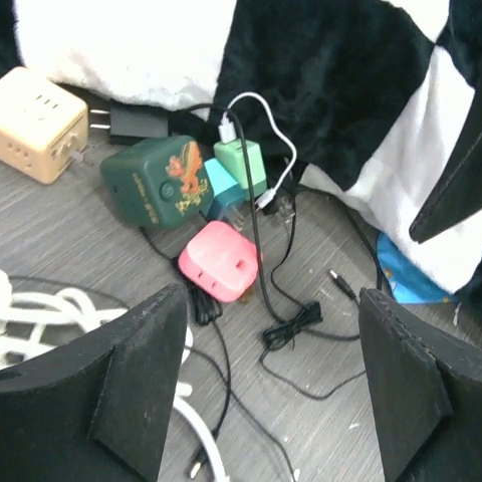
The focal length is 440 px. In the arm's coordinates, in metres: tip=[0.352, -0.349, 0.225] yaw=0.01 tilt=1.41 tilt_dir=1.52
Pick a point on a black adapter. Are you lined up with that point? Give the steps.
Black adapter: pixel (139, 123)
Going straight down, the gripper lands at: (180, 400)
Gap right in the picture ≈ -0.066 m
Gap up in the picture ≈ 0.215 m
Picture right, in the arm's axes = (cos(yaw), sin(yaw)) = (cos(0.01), sin(0.01)) = (1.000, 0.010)
Picture up, in the arm's axes = (-sin(yaw), cos(yaw)) = (-0.010, 1.000)
Move = gap right × picture right + gap up × picture up = -0.066 × (1.000, 0.010) + 0.215 × (-0.010, 1.000) = (-0.068, 0.214) m
Target = tip + move = (0.352, -0.349) + (-0.068, 0.214) = (0.284, -0.135) m
Length of the move = √((-0.068)² + 0.214²) = 0.225 m
Lined up (within 0.02 m)? 0.225 ≥ 0.02, so no
